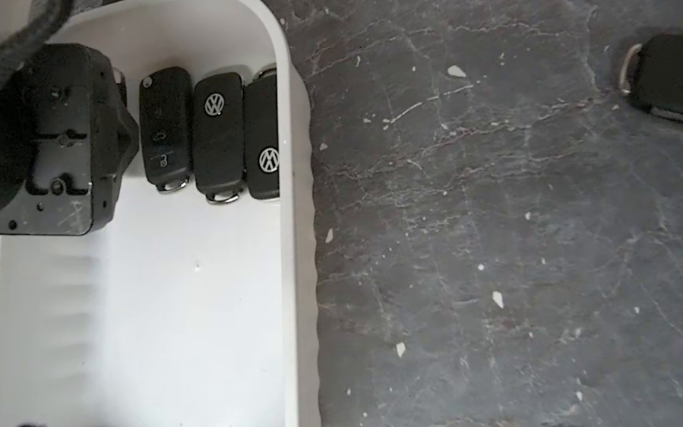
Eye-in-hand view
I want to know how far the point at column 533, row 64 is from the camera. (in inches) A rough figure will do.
10 inches

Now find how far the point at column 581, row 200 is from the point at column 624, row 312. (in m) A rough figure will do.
0.05 metres

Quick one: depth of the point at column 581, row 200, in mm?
241 millimetres

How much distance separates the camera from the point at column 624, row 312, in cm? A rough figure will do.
23 centimetres

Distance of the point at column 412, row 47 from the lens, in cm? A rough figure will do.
27 centimetres

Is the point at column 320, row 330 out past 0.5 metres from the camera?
no

